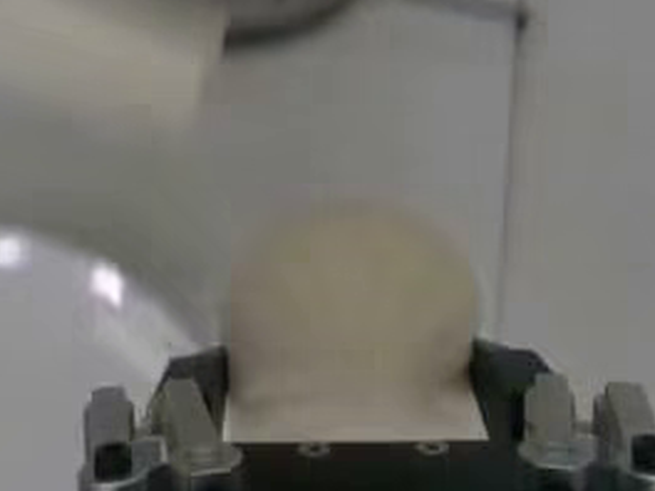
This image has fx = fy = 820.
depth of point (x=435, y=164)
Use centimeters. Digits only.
58

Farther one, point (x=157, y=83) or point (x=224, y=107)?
point (x=224, y=107)

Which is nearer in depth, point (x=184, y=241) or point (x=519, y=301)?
point (x=184, y=241)

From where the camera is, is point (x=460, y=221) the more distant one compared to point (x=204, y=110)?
yes

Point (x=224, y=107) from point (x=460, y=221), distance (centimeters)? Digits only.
19

